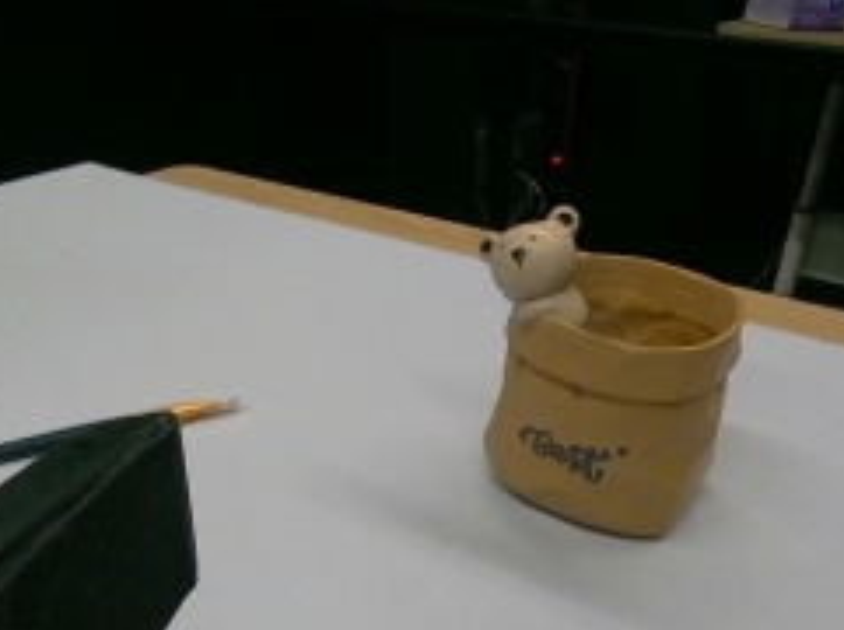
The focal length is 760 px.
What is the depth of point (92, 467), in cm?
7.2
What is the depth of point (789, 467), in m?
0.30
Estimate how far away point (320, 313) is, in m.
0.41
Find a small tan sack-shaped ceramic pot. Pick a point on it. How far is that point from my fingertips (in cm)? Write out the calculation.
Where the fingertips would meet: at (552, 453), depth ≈ 11.2 cm
Small tan sack-shaped ceramic pot: at (604, 425), depth ≈ 24.2 cm
Ahead = object depth - fingertip depth = 24.2 - 11.2 = 13.0 cm
Right of the fingertips ≈ 2.7 cm
Down from the fingertips ≈ -0.1 cm
Distance = √(ahead² + right² + down²) = √(13.0² + 2.7² + (-0.1)²) = 13.3 cm
